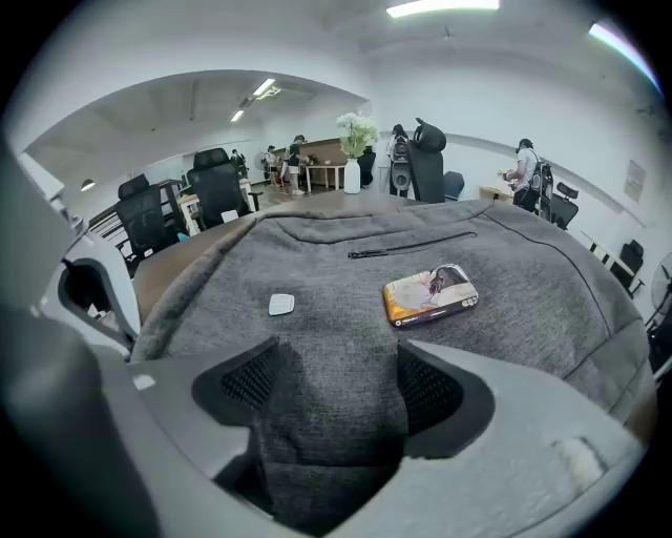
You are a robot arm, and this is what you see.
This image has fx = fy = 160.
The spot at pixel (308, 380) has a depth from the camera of 0.079 metres.
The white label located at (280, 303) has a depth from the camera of 0.112 metres.
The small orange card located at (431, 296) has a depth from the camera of 0.101 metres.
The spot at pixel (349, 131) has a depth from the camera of 0.440 metres.
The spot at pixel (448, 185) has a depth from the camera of 2.251 metres.
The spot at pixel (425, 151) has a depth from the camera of 0.711 metres.
